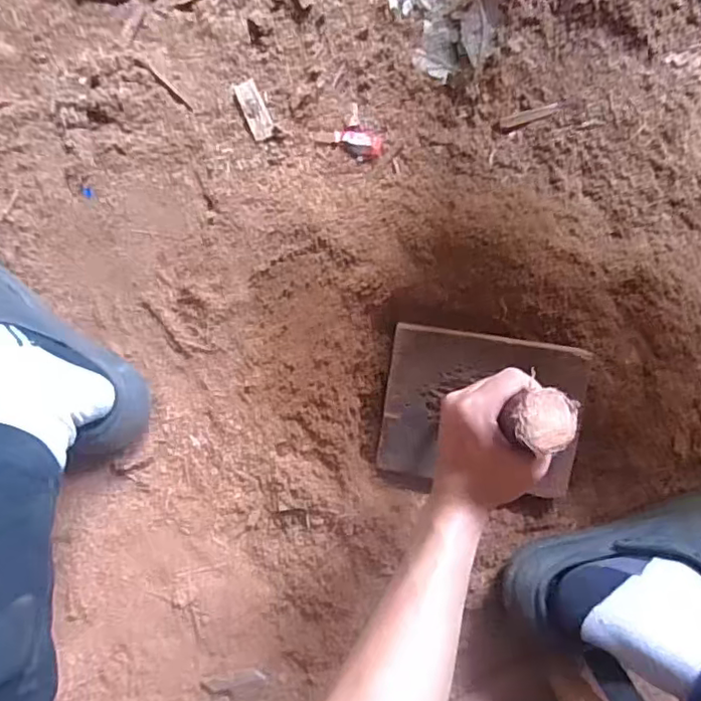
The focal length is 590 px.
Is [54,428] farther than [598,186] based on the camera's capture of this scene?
No

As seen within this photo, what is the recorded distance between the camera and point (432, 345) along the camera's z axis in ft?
1.791

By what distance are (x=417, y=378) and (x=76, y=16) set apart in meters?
0.527

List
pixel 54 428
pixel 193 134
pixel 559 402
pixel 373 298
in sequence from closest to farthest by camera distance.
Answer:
pixel 559 402 → pixel 54 428 → pixel 373 298 → pixel 193 134

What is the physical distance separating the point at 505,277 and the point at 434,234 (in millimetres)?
83

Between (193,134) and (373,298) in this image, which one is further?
(193,134)

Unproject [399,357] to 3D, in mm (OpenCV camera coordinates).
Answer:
(46, 7, 549)

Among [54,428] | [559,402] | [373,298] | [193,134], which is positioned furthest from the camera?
[193,134]

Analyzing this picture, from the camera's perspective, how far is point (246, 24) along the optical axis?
0.632m

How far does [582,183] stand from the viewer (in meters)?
0.595

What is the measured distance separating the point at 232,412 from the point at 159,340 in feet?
0.346

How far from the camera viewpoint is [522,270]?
0.581 m

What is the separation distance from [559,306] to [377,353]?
188 mm

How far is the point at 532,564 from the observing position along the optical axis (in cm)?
51.4

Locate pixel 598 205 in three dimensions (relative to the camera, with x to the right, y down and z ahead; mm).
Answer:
(249, -145, 593)

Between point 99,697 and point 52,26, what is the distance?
0.687m

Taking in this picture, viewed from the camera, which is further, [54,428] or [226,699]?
[226,699]

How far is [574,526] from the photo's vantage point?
570 mm

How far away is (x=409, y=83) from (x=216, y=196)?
0.225m

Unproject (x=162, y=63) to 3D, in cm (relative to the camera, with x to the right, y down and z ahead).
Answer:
(-19.5, -29.8, 63.3)

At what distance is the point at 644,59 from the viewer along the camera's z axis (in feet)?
1.956

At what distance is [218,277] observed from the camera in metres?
0.601

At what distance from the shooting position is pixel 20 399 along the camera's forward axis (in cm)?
48.2
